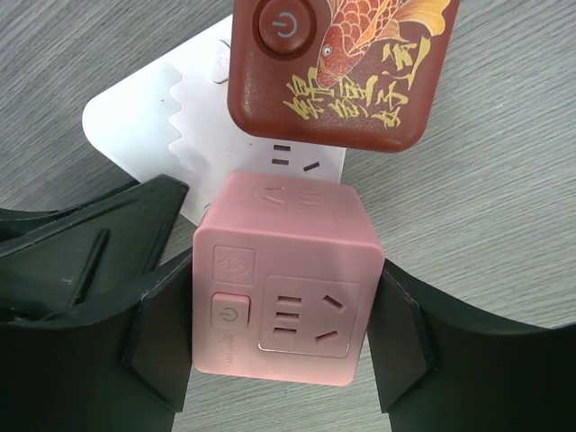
> Swiping on a touchscreen showing this image from the pink plug straight over to the white adapter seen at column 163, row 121, would the swipe go left or right?
left
> If you counted objects on each side of the photo's vertical midline, which side's count, left or right, would leave out the white adapter?
right
> In top-left-origin pixel coordinates, is the y of the white adapter minus the y of the pink plug positive or negative?
negative
> A horizontal line sweeps down the photo from the top edge. Which of the white adapter or the pink plug does it touch first?
the white adapter
